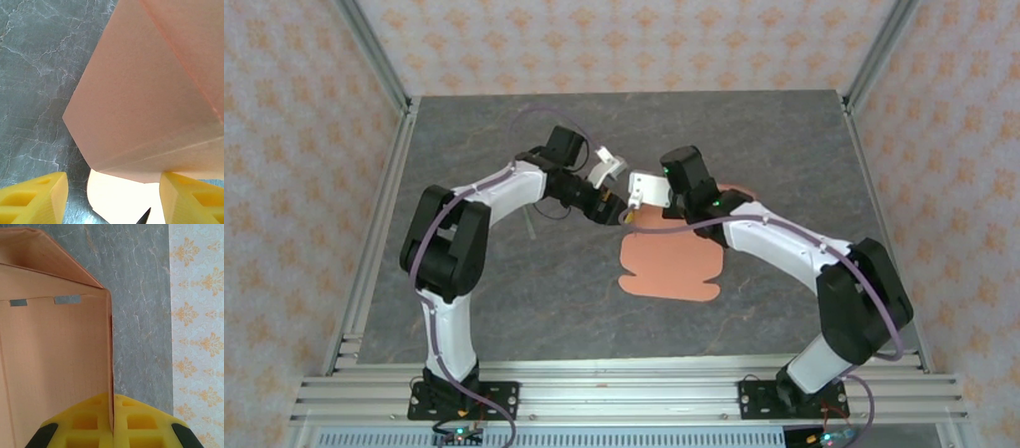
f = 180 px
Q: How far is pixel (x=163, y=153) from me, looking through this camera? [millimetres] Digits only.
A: 73
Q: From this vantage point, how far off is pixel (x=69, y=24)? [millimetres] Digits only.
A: 202
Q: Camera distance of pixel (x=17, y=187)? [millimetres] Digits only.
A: 72
